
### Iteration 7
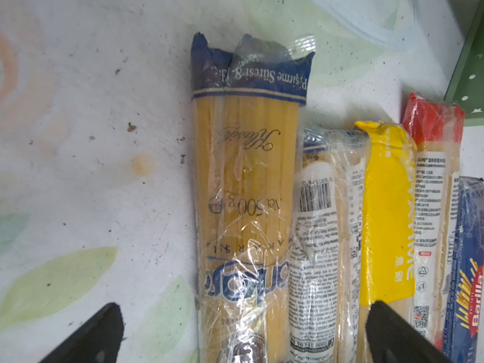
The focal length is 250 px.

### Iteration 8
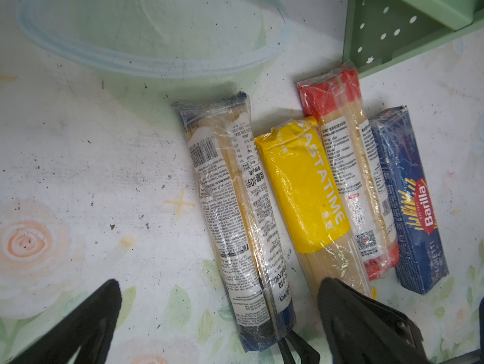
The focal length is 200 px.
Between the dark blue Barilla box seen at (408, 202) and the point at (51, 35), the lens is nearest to the point at (51, 35).
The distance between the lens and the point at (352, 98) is 266 mm.
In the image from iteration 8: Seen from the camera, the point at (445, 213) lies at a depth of 433 mm.
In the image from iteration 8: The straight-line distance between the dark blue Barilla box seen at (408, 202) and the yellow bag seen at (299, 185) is 184 mm.
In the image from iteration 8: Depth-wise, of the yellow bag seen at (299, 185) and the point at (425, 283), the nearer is the yellow bag seen at (299, 185).
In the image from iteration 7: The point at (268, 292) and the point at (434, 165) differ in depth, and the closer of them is the point at (268, 292).
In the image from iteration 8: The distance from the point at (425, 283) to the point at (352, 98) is 297 mm.
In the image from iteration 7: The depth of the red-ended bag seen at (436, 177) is 248 mm.
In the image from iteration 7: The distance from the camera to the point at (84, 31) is 125 mm.
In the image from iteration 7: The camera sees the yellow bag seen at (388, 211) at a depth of 217 mm.
